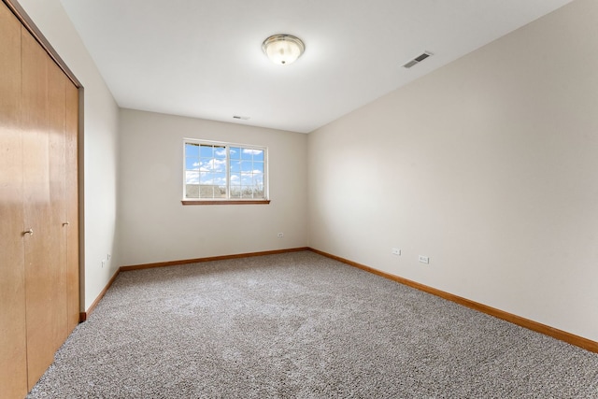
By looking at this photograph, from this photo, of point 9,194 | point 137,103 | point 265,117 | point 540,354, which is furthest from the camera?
point 265,117

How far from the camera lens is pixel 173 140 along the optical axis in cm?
434

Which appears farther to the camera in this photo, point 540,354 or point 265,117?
point 265,117

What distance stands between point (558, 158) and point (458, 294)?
1.57 meters

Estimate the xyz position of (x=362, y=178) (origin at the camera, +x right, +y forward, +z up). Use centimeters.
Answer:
(101, 407, 34)

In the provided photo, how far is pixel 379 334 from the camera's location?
2074mm

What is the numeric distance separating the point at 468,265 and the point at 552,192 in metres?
1.00

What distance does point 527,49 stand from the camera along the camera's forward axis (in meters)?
2.20

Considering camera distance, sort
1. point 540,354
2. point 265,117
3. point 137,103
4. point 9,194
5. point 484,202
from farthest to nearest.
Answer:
point 265,117 > point 137,103 > point 484,202 > point 540,354 > point 9,194

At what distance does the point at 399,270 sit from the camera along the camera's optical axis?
3426mm

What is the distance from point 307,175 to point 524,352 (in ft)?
14.0

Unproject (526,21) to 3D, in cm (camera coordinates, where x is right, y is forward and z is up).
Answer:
(193, 216, 151)

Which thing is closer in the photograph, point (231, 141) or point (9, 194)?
point (9, 194)

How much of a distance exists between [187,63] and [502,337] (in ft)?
12.8

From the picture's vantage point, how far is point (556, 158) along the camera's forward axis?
80.8 inches

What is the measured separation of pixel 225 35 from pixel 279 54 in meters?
0.51

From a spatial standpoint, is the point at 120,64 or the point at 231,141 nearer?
the point at 120,64

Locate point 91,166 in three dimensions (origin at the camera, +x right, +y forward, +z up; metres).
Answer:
(-2.07, 2.53, 0.33)

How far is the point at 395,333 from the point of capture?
210 cm

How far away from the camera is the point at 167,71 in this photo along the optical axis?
2916 millimetres

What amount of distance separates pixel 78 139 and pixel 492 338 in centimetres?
390

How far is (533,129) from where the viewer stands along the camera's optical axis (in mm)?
2176

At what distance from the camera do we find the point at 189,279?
11.6 ft
